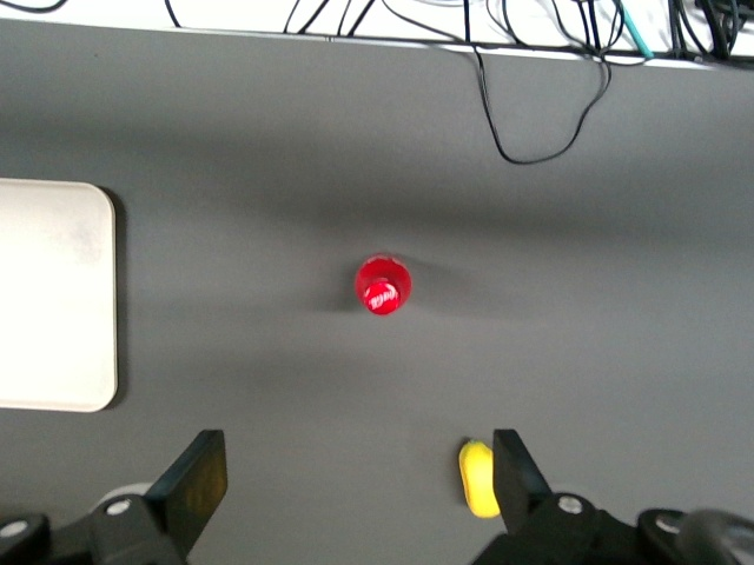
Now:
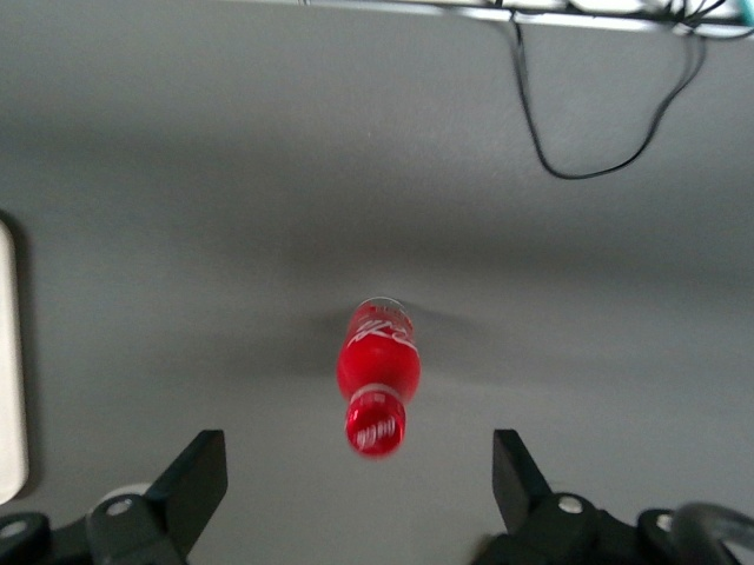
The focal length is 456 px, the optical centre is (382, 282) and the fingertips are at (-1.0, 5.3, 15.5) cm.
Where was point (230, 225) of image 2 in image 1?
[273, 198]
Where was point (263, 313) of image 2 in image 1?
[297, 264]
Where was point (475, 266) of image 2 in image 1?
[453, 229]
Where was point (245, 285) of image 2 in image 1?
[284, 243]
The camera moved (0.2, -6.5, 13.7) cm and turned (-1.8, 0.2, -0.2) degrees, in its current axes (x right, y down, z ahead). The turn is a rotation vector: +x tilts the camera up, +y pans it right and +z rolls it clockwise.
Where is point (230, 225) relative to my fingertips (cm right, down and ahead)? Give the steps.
Match in image 1: (273, 198)
Lens distortion: small
Corrected for the turn = (273, 198) rotated by (1.8, -0.2, 0.2) degrees = (271, 183)
Disparity in y = 183 − 225 = -42 px
Pixels from centre = 183 − 282 = -99 px
Depth = (focal length × move down − pixels from centre × move ahead) ÷ disparity = (456 × (-6.5) − (-99) × 13.7) ÷ (-42) = (-2964 − (-1356.3)) ÷ (-42) = -1607.7 ÷ (-42) = 38.3 cm
Right of the camera = (x − centre x) × depth ÷ focal length = (230 − 382) × 38.3 ÷ 456 = -12.8 cm
Down from the camera = (y − centre y) × depth ÷ focal length = (225 − 282) × 38.3 ÷ 456 = -4.8 cm
Offset = (right, down, depth) − fingertips = (-12.8, -4.8, 38.3) − (-1.0, 5.3, 15.5) = (-11.8, -10.1, 22.8) cm
Between the fingers? no
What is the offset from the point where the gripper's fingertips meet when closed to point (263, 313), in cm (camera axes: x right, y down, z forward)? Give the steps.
Match in image 1: (297, 264)
Lens distortion: small
Corrected for the turn = (297, 264) rotated by (1.8, -0.2, 0.2) degrees = (295, 249)
Disparity in y = 249 − 313 = -64 px
Pixels from centre = 249 − 282 = -33 px
Depth = (focal length × move down − pixels from centre × move ahead) ÷ disparity = (456 × (-6.5) − (-33) × 13.7) ÷ (-64) = (-2964 − (-452.1)) ÷ (-64) = -2511.9 ÷ (-64) = 39.2 cm
Right of the camera = (x − centre x) × depth ÷ focal length = (263 − 382) × 39.2 ÷ 456 = -10.2 cm
Down from the camera = (y − centre y) × depth ÷ focal length = (313 − 282) × 39.2 ÷ 456 = 2.7 cm
Offset = (right, down, depth) − fingertips = (-10.2, 2.7, 39.2) − (-1.0, 5.3, 15.5) = (-9.2, -2.6, 23.7) cm
Between the fingers? no
